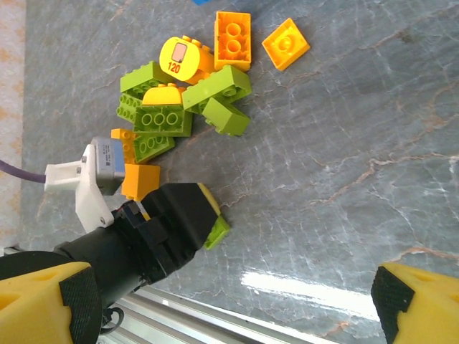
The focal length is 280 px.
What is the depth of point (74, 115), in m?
0.486
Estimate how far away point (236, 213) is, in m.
0.280
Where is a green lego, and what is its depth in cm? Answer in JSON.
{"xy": [228, 85], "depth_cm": 25.2}
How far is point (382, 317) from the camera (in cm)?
8.8
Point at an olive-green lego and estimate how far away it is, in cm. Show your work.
Position in the image: (160, 120)
Edges: (163, 105), (163, 135)
Span in the image = 135 - 105 = 30 px
True span ≈ 3.5 cm
Depth = focal length · true span / span in the image = 280 · 3.5 / 30 = 32.7 cm
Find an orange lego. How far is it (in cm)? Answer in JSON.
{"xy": [285, 44], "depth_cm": 24.4}
